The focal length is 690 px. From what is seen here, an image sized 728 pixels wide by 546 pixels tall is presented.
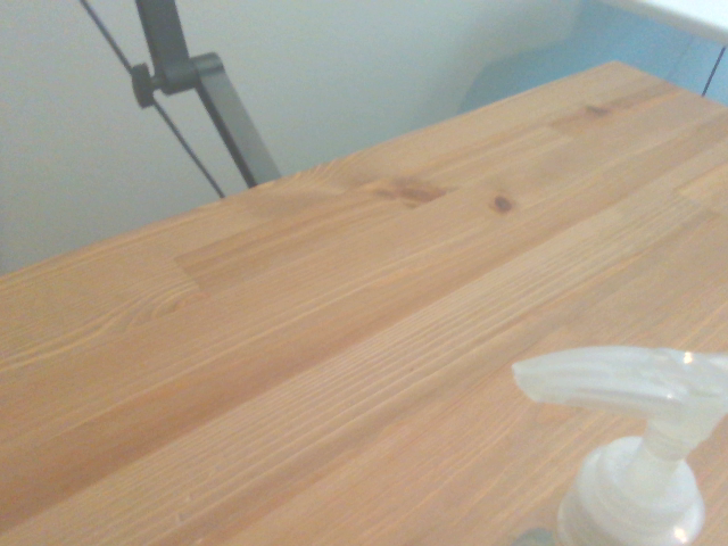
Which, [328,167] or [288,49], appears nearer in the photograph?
[328,167]

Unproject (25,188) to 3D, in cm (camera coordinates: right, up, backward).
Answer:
(-38.3, 9.6, -79.0)

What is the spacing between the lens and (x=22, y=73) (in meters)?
0.715

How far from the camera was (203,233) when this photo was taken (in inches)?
18.72

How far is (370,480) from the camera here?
1.081 feet

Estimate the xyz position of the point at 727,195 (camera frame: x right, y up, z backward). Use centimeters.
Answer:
(29.1, 6.3, -55.9)

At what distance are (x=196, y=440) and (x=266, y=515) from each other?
0.056m

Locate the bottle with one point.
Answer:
(637,455)

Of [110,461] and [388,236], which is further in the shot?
[388,236]

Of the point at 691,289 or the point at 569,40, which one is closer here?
the point at 691,289

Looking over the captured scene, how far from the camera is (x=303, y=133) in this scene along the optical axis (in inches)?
38.50

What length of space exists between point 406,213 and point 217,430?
0.230 meters

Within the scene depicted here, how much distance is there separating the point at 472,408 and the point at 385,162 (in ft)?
0.861

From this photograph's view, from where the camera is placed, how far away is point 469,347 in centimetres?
40.3

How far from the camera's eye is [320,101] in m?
0.965

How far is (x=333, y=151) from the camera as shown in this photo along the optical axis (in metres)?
1.040

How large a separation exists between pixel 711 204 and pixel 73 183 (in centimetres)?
67.6

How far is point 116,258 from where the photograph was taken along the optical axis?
1.474 ft
